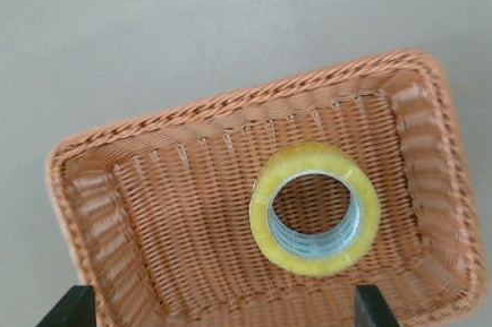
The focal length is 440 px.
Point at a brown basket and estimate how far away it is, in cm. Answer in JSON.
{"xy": [151, 189], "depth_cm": 42.6}
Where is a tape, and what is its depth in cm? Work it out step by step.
Position in the image: (330, 251)
Edge pixels: (255, 186), (375, 234)
Span in pixels = sqrt((375 - 255)^2 + (234 - 186)^2) = 129 px
Physical span: about 10.8 cm
Distance from the camera = focal length * physical span / span in pixels = 440 * 10.8 / 129 = 36.8 cm
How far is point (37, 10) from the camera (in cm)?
40.5
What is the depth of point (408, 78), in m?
0.366
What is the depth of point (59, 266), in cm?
44.4
